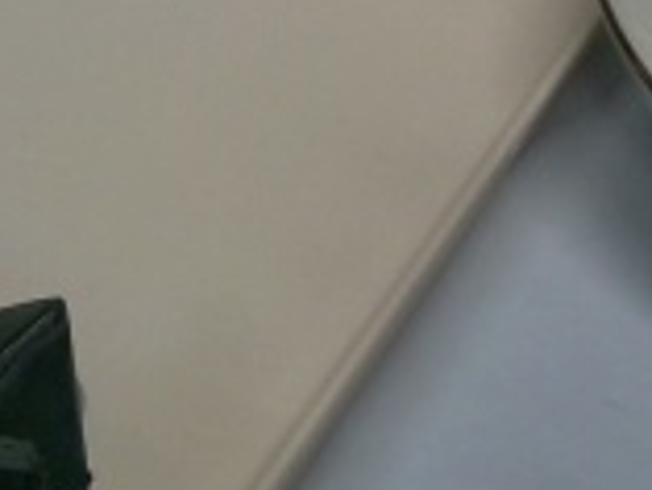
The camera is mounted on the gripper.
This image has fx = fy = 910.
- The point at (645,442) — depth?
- 15.0 cm, roughly.
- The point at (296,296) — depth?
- 17.5 cm, roughly.
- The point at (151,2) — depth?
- 23.5 cm, roughly.
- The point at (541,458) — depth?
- 15.1 cm, roughly.
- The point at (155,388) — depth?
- 16.7 cm, roughly.
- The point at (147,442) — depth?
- 16.1 cm, roughly.
